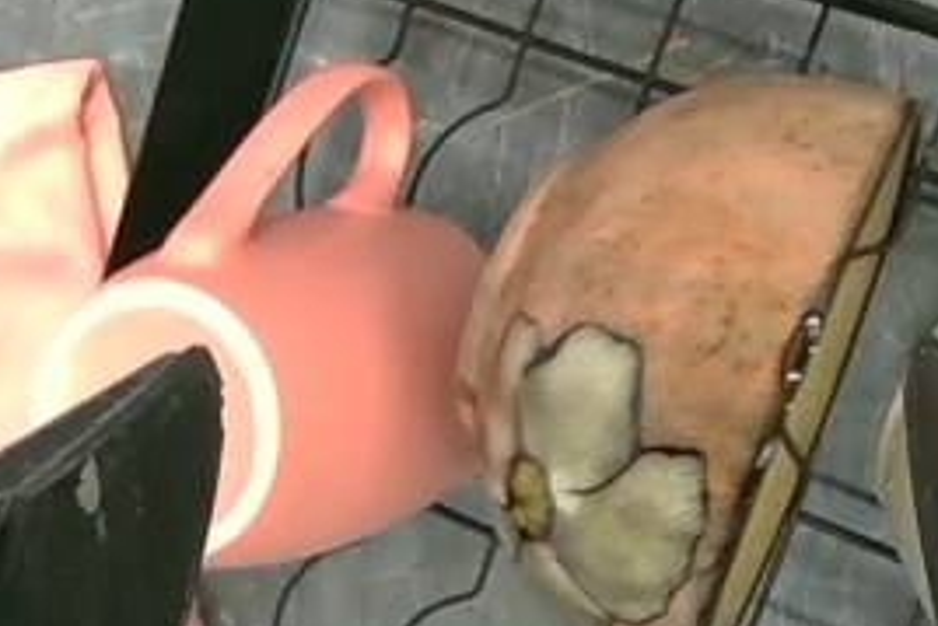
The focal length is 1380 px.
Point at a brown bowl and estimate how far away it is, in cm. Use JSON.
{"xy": [677, 288], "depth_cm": 23.0}
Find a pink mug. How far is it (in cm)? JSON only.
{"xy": [327, 313], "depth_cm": 28.2}
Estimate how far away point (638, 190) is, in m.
0.244
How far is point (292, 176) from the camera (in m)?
0.402
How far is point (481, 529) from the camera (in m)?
0.374
